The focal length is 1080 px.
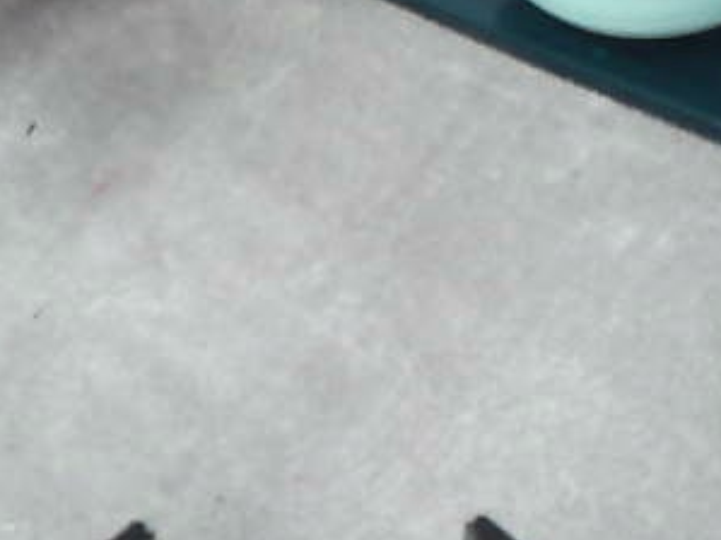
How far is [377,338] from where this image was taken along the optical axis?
0.325m

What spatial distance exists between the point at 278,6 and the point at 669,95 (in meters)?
0.143

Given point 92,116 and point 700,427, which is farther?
point 92,116

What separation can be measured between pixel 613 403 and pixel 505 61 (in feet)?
0.400

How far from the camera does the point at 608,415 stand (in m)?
0.299

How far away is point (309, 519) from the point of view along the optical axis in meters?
0.306

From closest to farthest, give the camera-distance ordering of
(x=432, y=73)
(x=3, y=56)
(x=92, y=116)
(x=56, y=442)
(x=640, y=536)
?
(x=640, y=536)
(x=56, y=442)
(x=432, y=73)
(x=92, y=116)
(x=3, y=56)

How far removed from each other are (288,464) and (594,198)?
0.395ft

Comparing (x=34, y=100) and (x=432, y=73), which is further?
(x=34, y=100)

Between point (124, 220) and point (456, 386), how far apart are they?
0.132 meters

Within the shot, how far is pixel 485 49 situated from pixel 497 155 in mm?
42

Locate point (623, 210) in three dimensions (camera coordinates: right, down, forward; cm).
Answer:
(7.7, -1.7, 32.5)

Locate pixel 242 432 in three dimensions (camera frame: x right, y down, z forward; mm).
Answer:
(-35, 49, 322)

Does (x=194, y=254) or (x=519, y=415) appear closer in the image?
(x=519, y=415)

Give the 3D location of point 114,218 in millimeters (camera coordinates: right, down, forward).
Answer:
(-84, -18, 370)

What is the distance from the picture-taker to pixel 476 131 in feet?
1.146

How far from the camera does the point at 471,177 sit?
1.123 ft

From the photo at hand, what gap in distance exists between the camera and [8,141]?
0.398 m

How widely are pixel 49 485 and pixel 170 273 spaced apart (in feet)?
0.254

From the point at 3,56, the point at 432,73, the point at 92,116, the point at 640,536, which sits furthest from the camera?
the point at 3,56

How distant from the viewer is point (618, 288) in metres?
0.314

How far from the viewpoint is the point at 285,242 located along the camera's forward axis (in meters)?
0.348

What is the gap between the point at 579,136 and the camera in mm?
339
